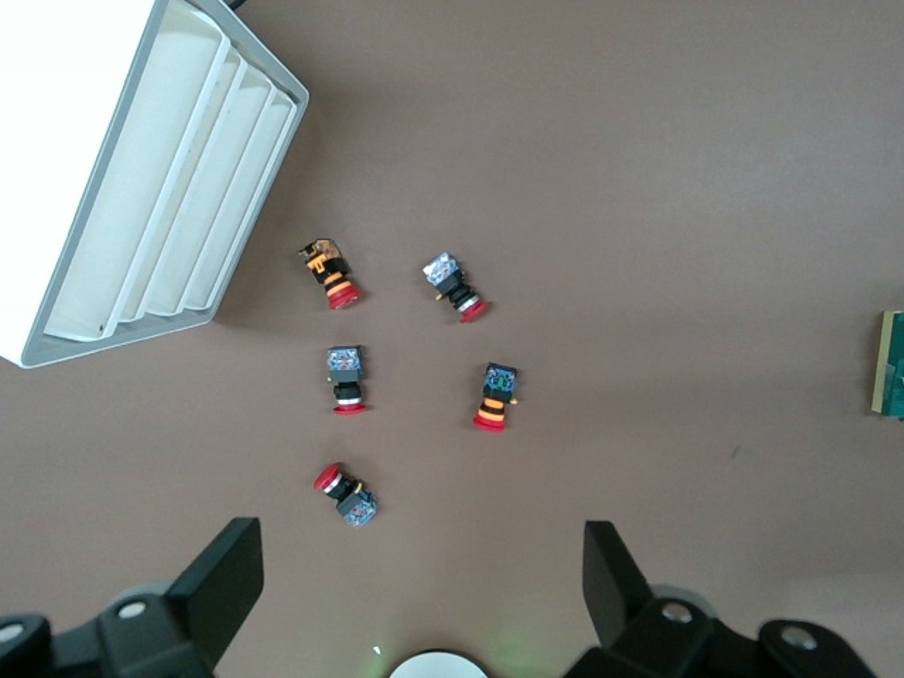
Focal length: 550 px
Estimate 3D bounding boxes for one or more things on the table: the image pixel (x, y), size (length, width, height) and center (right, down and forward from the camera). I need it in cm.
- small toy figure: [324, 257], [7.7, 3.7, 3.1], [-13.6, -7.5, 62.6] cm
- small toy figure: [345, 363], [7.9, 3.9, 2.4], [-12.3, 4.8, 64.8] cm

